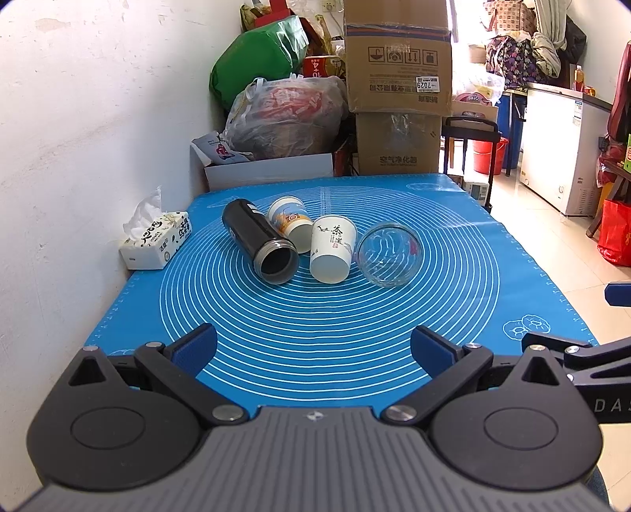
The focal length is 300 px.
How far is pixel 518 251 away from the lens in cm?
40.5

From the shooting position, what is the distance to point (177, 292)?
40.4 centimetres

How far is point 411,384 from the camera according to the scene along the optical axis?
24.9 centimetres

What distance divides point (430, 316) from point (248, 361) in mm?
211

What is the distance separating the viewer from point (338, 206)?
60.0cm

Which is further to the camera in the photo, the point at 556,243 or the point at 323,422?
the point at 556,243

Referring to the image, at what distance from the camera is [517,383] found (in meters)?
0.061

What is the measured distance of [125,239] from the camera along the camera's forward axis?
0.459m

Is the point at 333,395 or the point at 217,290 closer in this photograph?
the point at 333,395

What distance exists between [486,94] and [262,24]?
3.278 feet

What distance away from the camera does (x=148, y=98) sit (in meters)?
0.496

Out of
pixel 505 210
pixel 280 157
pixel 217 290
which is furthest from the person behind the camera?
pixel 505 210

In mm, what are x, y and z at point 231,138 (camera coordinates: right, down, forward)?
(-243, -342, 783)

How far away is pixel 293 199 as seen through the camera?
48.3cm

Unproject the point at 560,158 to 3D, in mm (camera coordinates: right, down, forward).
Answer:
(1615, -647, 1358)

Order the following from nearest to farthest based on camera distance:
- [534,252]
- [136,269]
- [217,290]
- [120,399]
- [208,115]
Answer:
[120,399], [217,290], [136,269], [208,115], [534,252]

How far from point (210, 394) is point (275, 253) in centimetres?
33.2

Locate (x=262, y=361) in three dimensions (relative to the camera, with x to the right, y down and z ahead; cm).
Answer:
(-5.6, 11.1, 29.2)

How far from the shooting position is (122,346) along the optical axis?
311 millimetres

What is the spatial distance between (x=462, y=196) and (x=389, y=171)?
0.848 ft

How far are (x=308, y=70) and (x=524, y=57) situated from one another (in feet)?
5.919

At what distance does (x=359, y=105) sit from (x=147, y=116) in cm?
49.0
